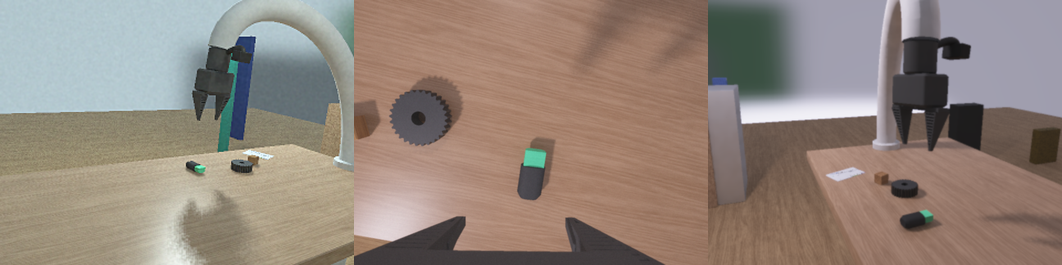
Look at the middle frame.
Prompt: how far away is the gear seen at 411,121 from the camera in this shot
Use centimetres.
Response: Approx. 25.7 cm

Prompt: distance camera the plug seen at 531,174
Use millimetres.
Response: Approx. 274 mm

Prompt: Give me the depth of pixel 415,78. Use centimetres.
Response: Approx. 27.0 cm

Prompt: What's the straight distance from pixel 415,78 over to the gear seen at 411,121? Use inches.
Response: Approx. 1.9 in

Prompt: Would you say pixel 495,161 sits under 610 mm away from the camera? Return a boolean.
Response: True

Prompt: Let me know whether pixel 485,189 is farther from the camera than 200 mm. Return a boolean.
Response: True

